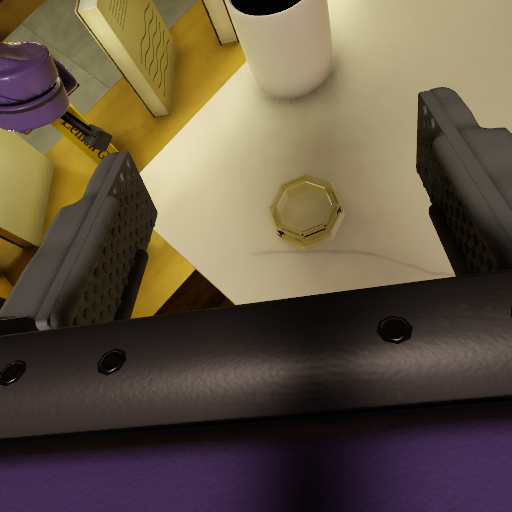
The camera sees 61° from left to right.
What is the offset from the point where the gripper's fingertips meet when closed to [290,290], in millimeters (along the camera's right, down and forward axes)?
(37, 76, 386)

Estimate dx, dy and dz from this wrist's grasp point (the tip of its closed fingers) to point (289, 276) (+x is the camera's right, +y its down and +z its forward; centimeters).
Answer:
(3.6, 5.9, 39.3)

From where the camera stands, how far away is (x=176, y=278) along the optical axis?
3.635ft

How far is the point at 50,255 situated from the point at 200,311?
2.31 inches

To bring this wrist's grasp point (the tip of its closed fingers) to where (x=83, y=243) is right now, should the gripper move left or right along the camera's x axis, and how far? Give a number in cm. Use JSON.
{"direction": "left", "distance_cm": 5.1}

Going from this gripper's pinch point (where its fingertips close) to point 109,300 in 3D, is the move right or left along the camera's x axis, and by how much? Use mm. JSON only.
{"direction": "left", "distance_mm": 47}

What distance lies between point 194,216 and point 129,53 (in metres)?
0.303

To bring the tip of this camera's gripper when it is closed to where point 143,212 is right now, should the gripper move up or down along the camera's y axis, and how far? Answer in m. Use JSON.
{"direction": "down", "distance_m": 0.018}

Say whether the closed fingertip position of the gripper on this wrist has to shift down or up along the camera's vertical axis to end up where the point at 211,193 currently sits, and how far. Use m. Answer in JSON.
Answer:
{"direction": "up", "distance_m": 0.055}

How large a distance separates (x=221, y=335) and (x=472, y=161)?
0.243ft

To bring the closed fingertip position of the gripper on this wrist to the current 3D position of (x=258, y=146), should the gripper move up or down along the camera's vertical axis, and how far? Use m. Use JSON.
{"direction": "up", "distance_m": 0.124}

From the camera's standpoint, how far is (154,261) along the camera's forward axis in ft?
3.748

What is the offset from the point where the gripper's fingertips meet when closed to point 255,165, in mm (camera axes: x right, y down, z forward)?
(-7, -95, 463)

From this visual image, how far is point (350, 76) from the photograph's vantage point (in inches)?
24.57

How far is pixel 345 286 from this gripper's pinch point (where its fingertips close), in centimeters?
39.1

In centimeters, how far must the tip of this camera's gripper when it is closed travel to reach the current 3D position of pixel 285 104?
52.3

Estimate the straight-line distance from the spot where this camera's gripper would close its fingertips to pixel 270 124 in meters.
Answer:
0.507

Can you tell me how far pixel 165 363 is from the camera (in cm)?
6.6

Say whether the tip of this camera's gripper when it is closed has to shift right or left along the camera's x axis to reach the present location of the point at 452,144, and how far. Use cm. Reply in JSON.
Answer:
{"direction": "right", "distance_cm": 4.3}

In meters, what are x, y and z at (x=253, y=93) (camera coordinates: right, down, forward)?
(-0.004, -0.247, 0.659)
